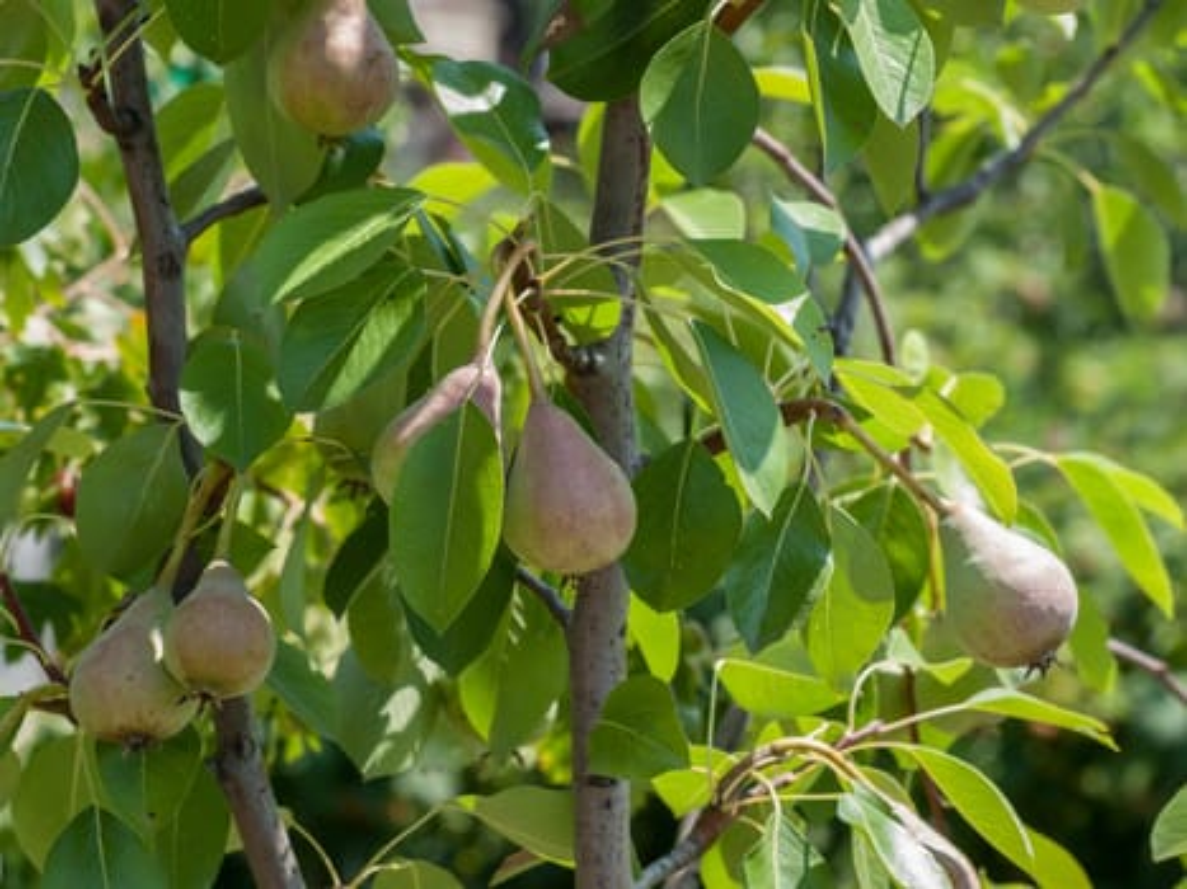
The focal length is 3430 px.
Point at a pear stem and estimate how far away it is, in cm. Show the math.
Position in the image: (191, 519)
Opposite edges: (161, 585), (219, 463)
Span in pixels = √((219 - 161)² + (585 - 463)²) = 135 px
Real span ≈ 5.1 cm
Distance from the camera = focal length · real span / span in pixels = 3430 · 5.1 / 135 = 129.6 cm
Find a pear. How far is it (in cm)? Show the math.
Position in the image: (565, 496)
Opposite edges: (537, 400), (585, 572)
Span in pixels = √((585 - 537)² + (572 - 400)²) = 179 px
Real span ≈ 6.0 cm
Distance from the camera = focal length · real span / span in pixels = 3430 · 6.0 / 179 = 115.0 cm
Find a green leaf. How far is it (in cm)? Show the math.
Position in the image: (448, 514)
Opposite edges: (430, 626), (466, 402)
Span in pixels = √((466 - 430)² + (626 - 402)²) = 227 px
Real span ≈ 7.7 cm
Distance from the camera = focal length · real span / span in pixels = 3430 · 7.7 / 227 = 116.3 cm
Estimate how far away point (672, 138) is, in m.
1.22
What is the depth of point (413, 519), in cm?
116.1
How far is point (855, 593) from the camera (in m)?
1.33
